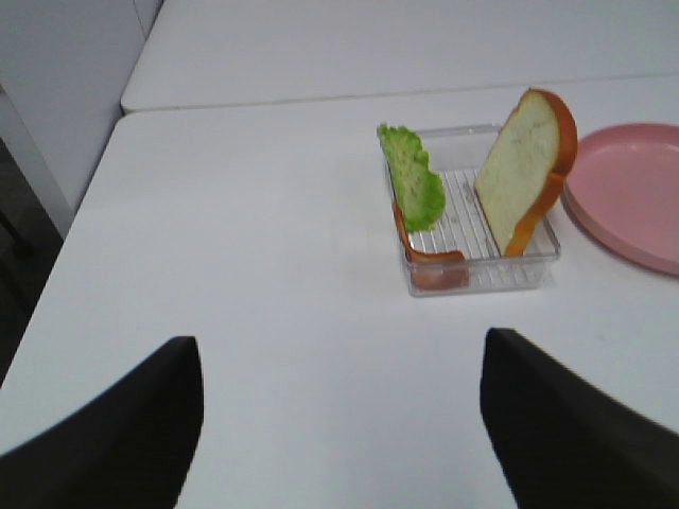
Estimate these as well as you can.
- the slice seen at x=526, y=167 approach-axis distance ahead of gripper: 14 inches
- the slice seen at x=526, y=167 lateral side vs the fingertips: right
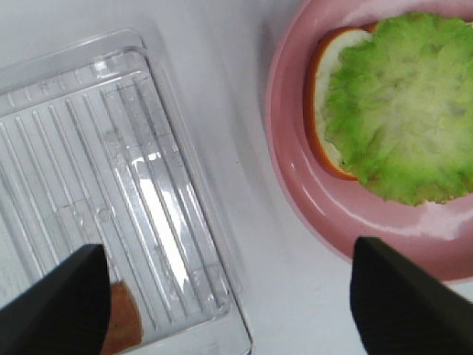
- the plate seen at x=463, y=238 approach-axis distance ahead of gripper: 6 inches
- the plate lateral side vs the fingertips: right
